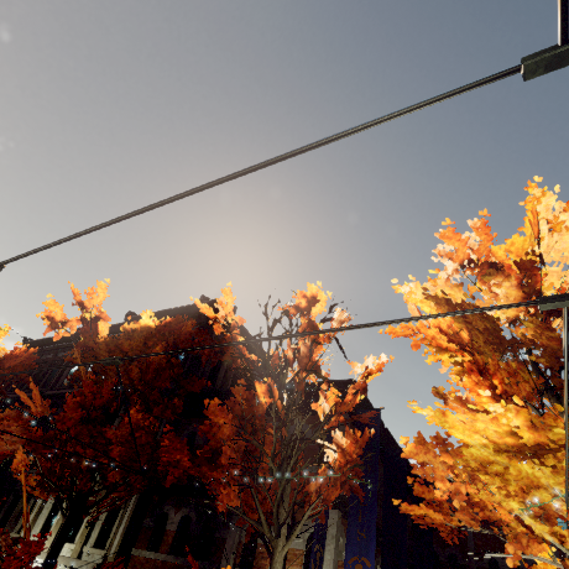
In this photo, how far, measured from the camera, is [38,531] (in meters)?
14.4

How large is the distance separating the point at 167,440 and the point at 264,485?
2.05 metres

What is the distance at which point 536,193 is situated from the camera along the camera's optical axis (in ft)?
23.1

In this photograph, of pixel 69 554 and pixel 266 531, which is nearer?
pixel 266 531

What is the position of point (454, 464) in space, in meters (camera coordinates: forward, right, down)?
(5.79, 2.51, 2.68)

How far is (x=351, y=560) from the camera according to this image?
9.50 meters

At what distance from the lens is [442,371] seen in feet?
25.4

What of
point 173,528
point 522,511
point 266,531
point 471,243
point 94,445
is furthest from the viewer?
point 173,528

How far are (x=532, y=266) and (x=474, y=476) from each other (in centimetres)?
347

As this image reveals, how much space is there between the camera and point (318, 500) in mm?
7389

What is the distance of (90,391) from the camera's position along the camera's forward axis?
986 centimetres

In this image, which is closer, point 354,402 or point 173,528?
point 354,402

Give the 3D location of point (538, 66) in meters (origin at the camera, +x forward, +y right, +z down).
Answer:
(1.39, 0.86, -0.74)

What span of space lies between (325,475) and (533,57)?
781 cm

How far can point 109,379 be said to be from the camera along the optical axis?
1047 centimetres

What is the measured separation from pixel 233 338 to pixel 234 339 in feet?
0.15

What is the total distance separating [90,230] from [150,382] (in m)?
8.57

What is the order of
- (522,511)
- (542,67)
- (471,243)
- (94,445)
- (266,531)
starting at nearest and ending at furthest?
(542,67) < (522,511) < (471,243) < (266,531) < (94,445)

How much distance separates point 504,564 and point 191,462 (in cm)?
2199

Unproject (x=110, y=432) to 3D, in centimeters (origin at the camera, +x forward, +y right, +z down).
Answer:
(921, -413, 353)

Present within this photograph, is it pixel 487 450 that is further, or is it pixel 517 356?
pixel 517 356

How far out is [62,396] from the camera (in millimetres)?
19902

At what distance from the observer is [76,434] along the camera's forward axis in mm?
9057
